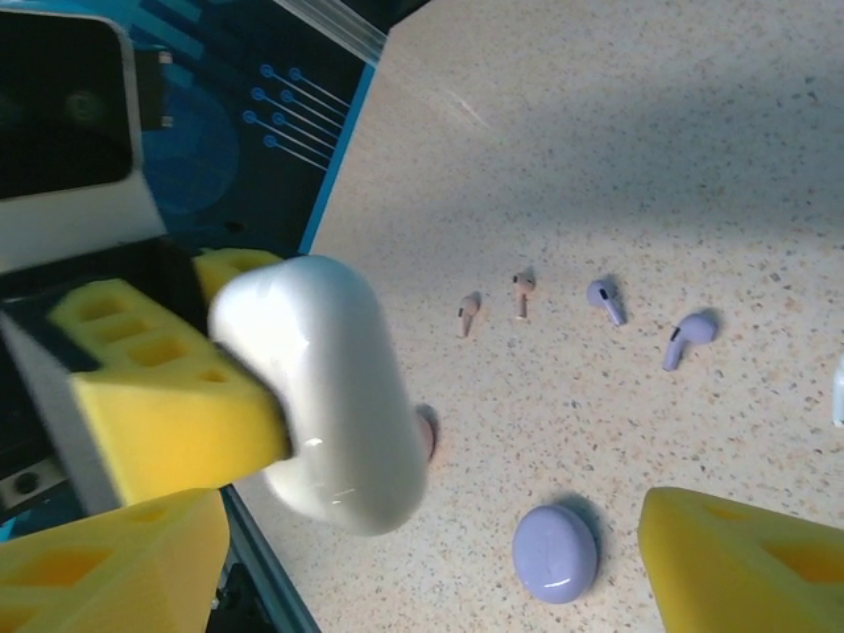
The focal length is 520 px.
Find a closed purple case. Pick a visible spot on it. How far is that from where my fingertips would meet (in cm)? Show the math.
Where the fingertips would meet: at (431, 513), depth ~ 9.3 cm
Closed purple case: at (555, 551), depth ~ 26.7 cm
Forward = object depth - fingertip depth = 26.7 - 9.3 = 17.4 cm
Right of the fingertips ~ 6.7 cm
Down from the fingertips ~ 8.5 cm
Straight-line distance = sqrt(forward**2 + right**2 + down**2) = sqrt(17.4**2 + 6.7**2 + 8.5**2) = 20.5 cm
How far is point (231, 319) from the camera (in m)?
0.10
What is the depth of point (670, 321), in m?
0.28
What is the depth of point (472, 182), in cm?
47.1
